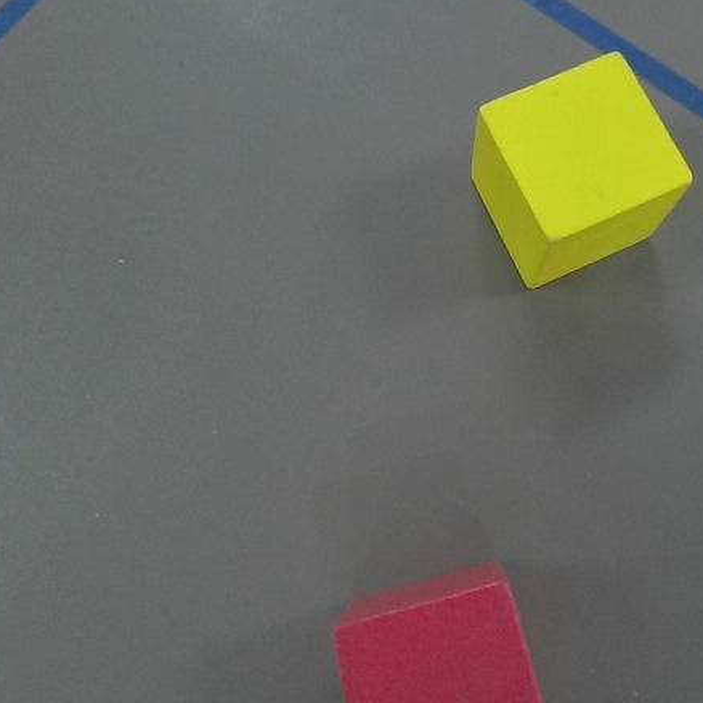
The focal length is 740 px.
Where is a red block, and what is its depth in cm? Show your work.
Pixel: (435, 639)
Opposite edges: (338, 677), (524, 630)
Size in pixels = √((524 − 338)² + (677 − 630)²) = 192 px
Physical size ≈ 5.1 cm
Distance from the camera = focal length × physical size ÷ size in pixels = 740 × 5.1 ÷ 192 = 19.7 cm
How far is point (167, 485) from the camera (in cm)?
25.5
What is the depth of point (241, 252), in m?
0.273
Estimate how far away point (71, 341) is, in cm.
26.6
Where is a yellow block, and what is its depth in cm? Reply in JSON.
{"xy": [580, 169], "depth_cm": 22.5}
